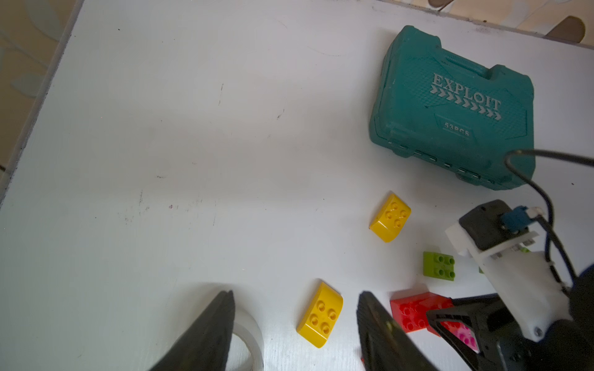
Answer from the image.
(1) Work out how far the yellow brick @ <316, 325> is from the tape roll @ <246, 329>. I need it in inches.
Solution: 3.2
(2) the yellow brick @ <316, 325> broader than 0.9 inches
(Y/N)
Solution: Y
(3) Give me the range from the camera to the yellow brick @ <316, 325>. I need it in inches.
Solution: 9.5
